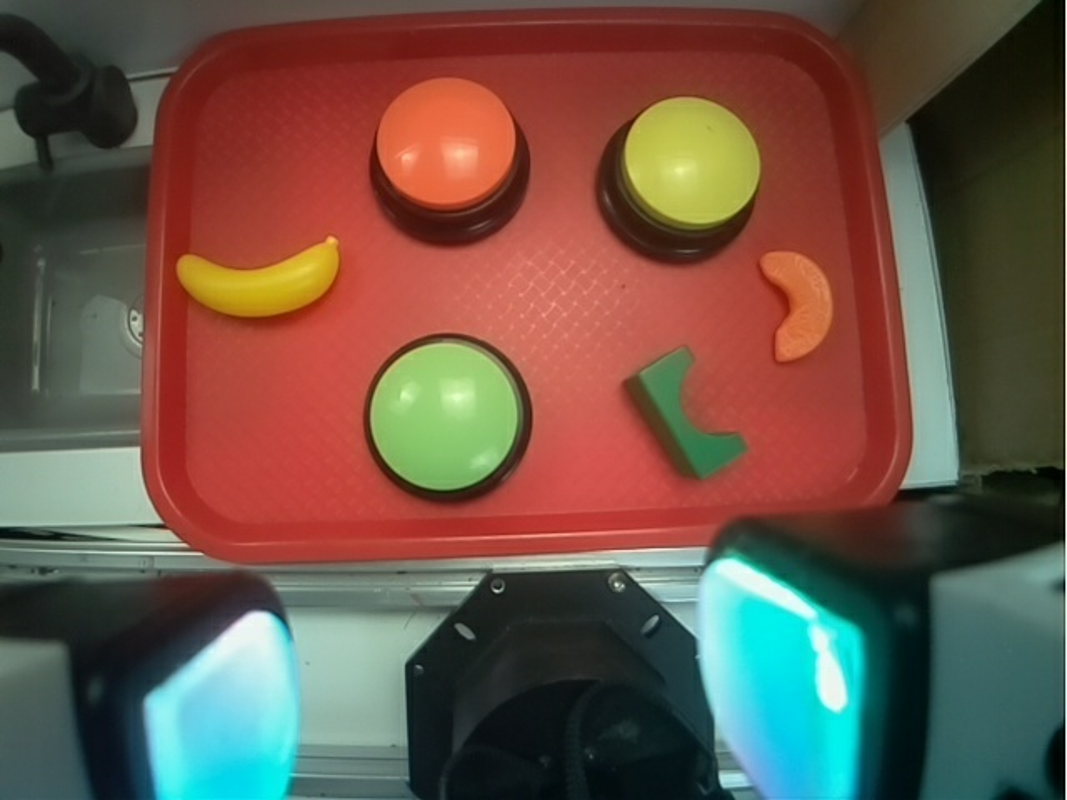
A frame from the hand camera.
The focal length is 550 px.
Q: Between the banana and the yellow button @ <691, 157>, which would max() with key set to pixel x return, the yellow button @ <691, 157> or the banana?
a: the banana
b: the yellow button
A: b
Q: To avoid crossing, the arm entering from the image's right edge should take which object, the yellow button @ <691, 157> or the banana?
a: the yellow button
b: the banana
A: a
Q: Reading the image line by line, starting at the top like a page of text, which of the banana or the yellow button @ <691, 157> comes later?
a: the banana
b: the yellow button
A: a
